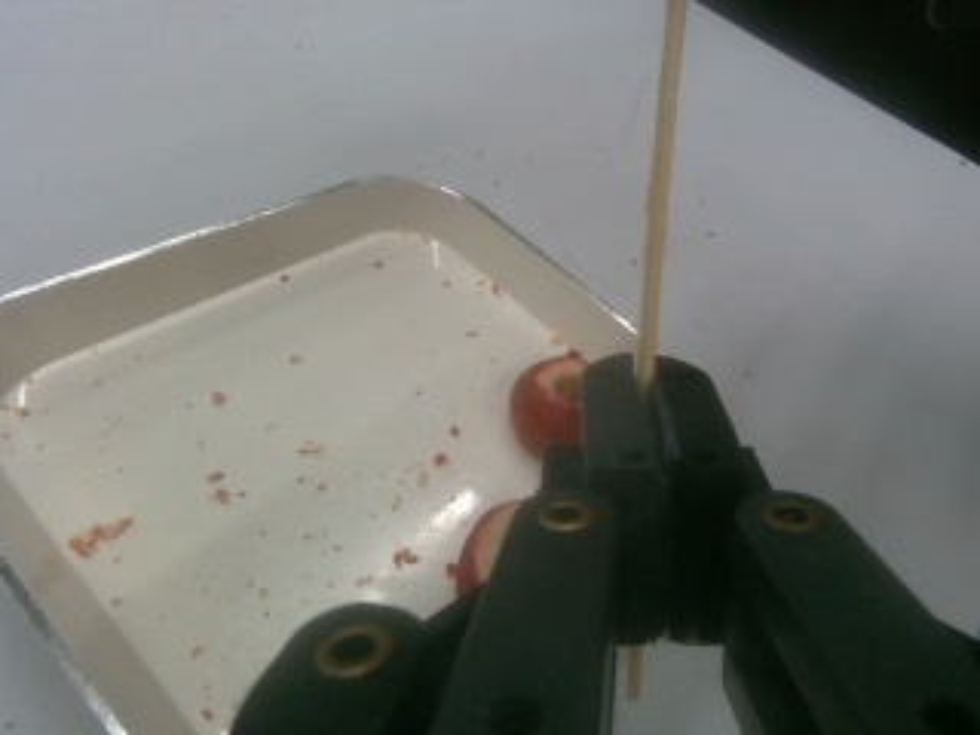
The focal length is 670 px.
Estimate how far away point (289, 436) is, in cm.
16.5
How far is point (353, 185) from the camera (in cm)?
21.0
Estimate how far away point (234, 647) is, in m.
0.133
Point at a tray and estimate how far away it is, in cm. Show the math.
Location: (225, 454)
Edge pixels: (6, 574), (549, 264)
Apparent span = √((549 − 6)² + (574 − 264)²) = 625 px
True span ≈ 15.0 cm
Distance from the camera = focal length × true span ÷ apparent span = 670 × 15.0 ÷ 625 = 16.1 cm
